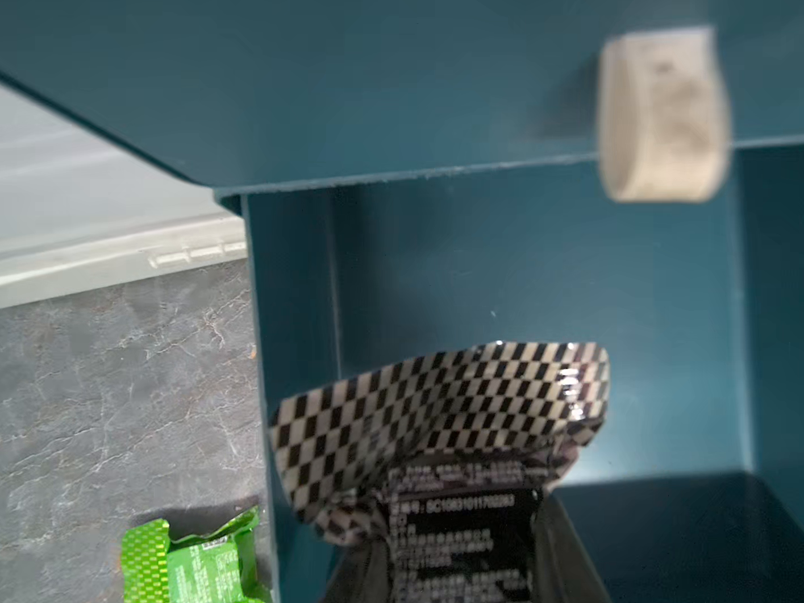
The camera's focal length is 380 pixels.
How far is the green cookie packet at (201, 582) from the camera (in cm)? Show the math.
Real span ≈ 7.5 cm
Edge pixels: (124, 594), (256, 574)
Span in pixels = √((256 − 124)² + (594 − 574)²) = 134 px
Depth = focal length × real span / span in pixels = 380 × 7.5 / 134 = 21.3 cm
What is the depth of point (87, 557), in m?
0.23
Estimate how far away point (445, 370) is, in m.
0.09
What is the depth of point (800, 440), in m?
0.14
